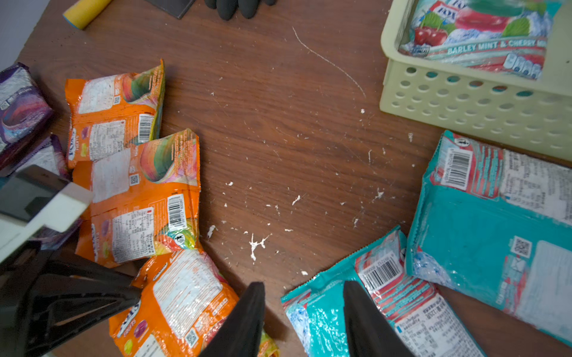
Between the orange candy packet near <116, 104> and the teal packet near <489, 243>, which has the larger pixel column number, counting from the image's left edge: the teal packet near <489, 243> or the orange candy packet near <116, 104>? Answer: the teal packet
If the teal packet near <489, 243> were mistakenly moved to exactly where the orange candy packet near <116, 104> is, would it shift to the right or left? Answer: left
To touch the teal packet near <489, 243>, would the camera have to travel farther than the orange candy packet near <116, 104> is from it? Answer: no
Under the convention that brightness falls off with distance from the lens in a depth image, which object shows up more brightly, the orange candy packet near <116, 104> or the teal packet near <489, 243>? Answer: the teal packet
